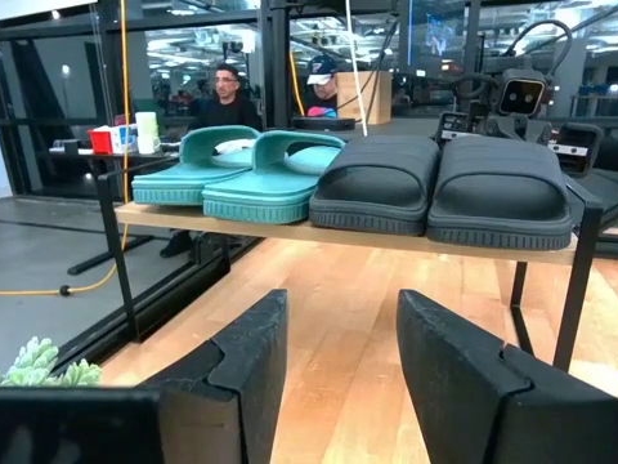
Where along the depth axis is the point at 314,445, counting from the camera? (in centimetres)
30.5 cm
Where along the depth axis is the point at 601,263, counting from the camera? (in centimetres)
62.3 cm
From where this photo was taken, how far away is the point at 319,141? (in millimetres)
422 mm
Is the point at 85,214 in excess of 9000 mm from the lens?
No
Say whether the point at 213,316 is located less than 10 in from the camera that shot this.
No
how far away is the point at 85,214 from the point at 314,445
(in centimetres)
422.7 cm
